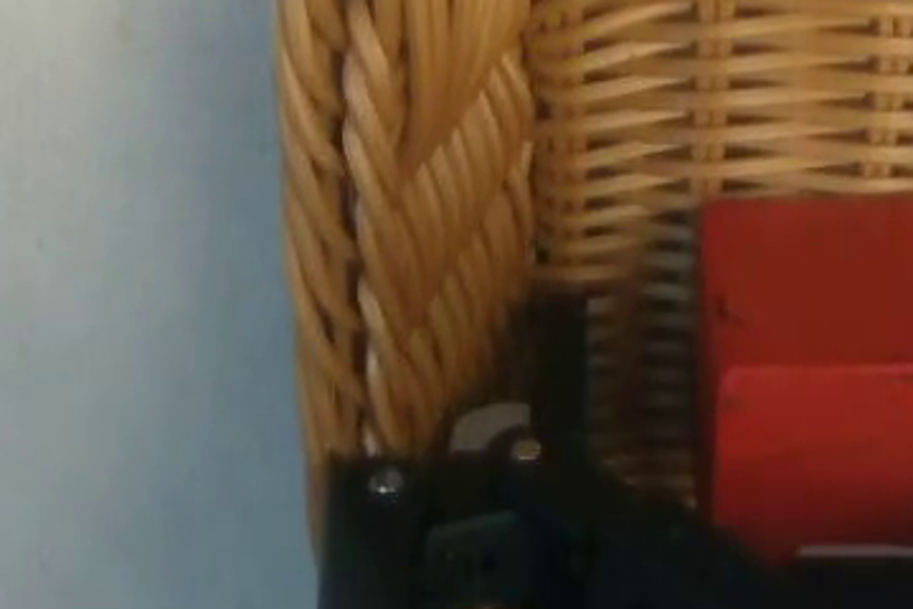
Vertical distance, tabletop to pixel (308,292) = 63 mm
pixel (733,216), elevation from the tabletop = 23 mm
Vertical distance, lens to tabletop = 232 mm
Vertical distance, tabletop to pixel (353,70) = 64 mm
